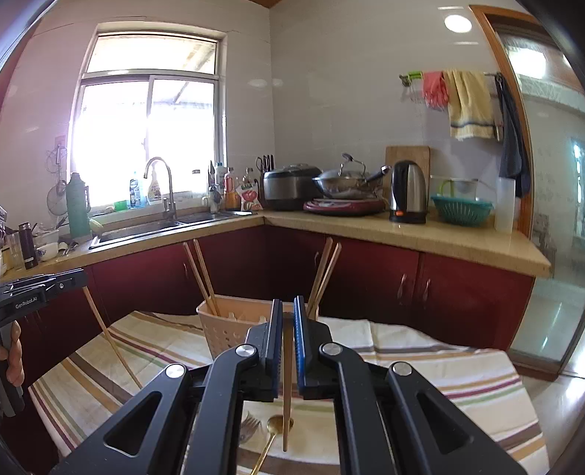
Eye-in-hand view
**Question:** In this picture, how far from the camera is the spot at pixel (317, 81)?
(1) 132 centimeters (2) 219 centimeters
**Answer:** 1

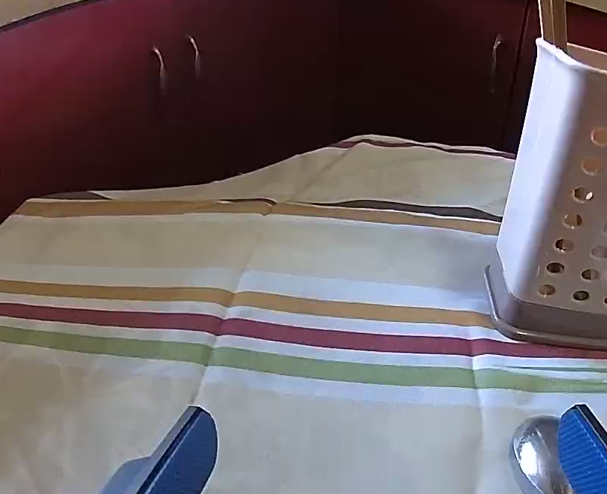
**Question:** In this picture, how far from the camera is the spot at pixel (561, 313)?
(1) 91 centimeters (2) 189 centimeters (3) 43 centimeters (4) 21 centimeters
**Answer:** 4

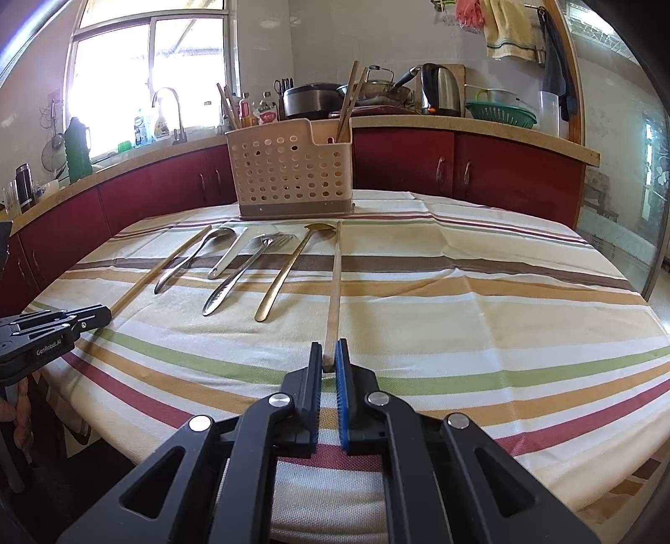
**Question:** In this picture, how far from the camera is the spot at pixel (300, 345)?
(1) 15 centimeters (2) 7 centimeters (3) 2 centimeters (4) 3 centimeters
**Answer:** 1

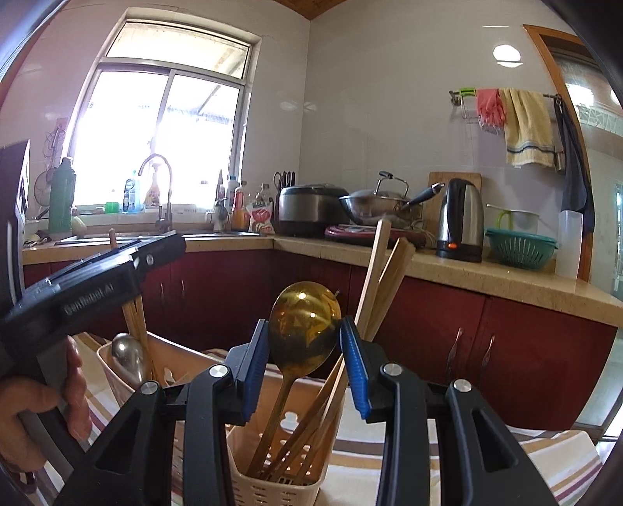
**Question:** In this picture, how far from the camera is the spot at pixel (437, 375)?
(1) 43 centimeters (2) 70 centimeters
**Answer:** 1

